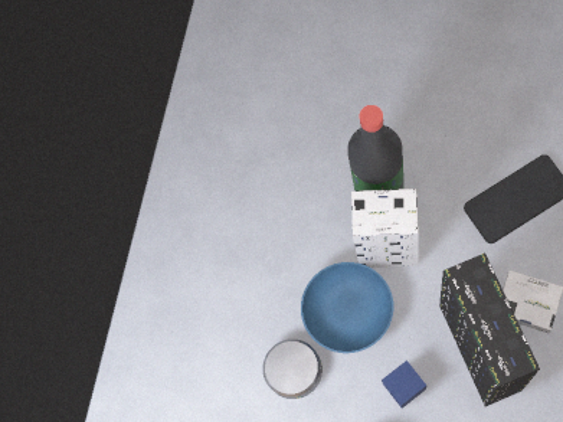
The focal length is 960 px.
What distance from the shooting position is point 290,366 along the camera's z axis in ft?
4.595

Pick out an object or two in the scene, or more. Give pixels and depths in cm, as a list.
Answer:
- can (293, 369): 139.9 cm
- bowl (347, 307): 144.7 cm

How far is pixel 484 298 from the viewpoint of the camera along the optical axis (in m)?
1.209

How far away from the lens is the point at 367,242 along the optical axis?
133.5 centimetres

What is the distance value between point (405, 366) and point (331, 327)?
0.443 feet

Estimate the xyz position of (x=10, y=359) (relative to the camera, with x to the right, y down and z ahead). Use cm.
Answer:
(-60.3, 33.4, 223.0)

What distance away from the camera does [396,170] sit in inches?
52.47

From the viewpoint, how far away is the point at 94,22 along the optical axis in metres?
2.470

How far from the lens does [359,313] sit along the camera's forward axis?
1.442 metres

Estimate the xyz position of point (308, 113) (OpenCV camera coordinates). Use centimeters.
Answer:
(4.5, -15.7, 155.8)

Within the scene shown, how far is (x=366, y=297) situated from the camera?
1448mm

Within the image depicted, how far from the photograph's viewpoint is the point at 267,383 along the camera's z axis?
1.401m
